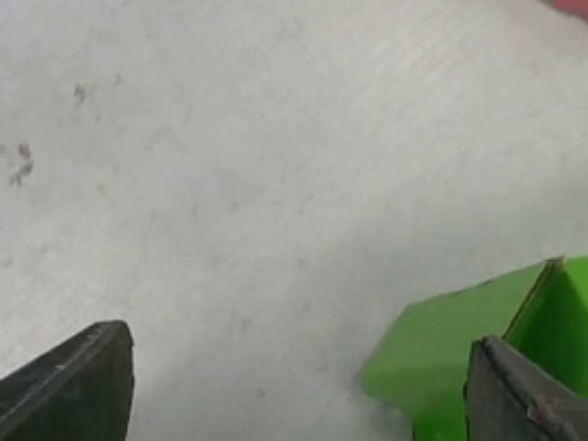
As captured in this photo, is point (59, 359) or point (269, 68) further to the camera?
point (269, 68)

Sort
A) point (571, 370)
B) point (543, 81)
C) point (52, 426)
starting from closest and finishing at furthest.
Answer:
point (52, 426) < point (571, 370) < point (543, 81)

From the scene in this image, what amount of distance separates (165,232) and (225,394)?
0.049m

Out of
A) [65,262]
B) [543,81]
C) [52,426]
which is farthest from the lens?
[543,81]

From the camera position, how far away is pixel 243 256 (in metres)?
0.246

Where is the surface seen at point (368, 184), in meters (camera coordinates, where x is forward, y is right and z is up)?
(0.260, 0.023, 0.011)

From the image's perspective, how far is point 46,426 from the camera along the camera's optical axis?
0.107 meters

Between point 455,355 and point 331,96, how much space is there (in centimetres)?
10.9

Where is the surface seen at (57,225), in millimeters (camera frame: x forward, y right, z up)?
(237, -65, -2)

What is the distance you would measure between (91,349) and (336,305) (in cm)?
12.6

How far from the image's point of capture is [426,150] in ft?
0.875

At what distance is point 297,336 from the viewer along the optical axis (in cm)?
24.4

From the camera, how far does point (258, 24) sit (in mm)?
264

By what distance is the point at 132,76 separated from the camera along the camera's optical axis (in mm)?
251

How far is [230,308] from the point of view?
241 mm

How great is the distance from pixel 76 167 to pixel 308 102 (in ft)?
0.234

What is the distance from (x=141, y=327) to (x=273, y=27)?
100 millimetres

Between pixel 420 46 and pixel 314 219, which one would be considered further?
pixel 420 46

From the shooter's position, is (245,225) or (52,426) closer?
(52,426)

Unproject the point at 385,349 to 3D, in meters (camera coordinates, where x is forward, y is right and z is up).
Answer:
(0.233, 0.025, -0.035)

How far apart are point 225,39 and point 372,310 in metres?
0.093

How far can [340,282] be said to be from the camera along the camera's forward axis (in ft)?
0.821

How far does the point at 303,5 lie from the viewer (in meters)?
0.269
